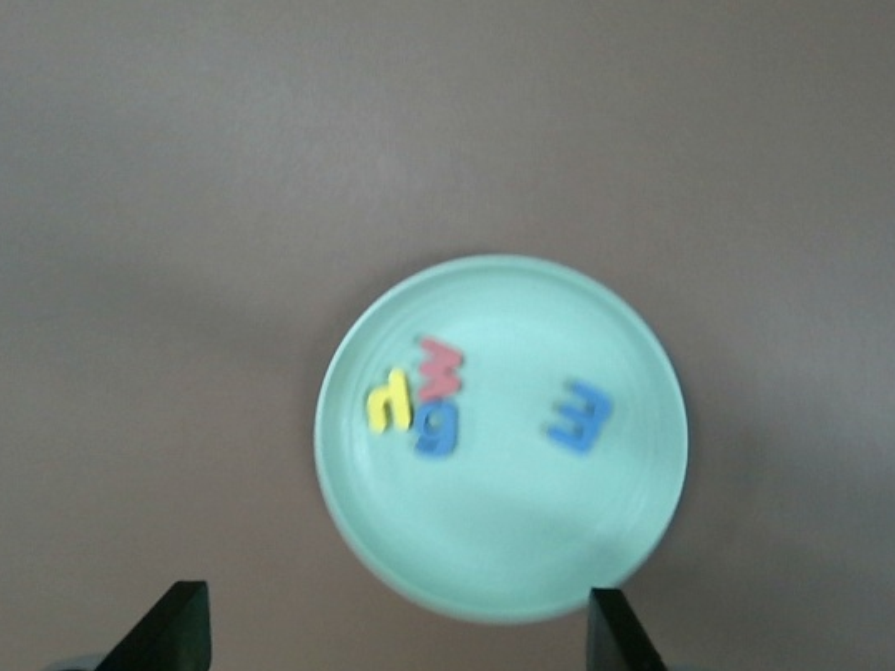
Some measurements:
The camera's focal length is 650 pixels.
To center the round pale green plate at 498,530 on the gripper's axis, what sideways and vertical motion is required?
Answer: 4.4 centimeters right and 4.6 centimeters down
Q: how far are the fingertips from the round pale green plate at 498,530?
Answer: around 21.7 centimeters
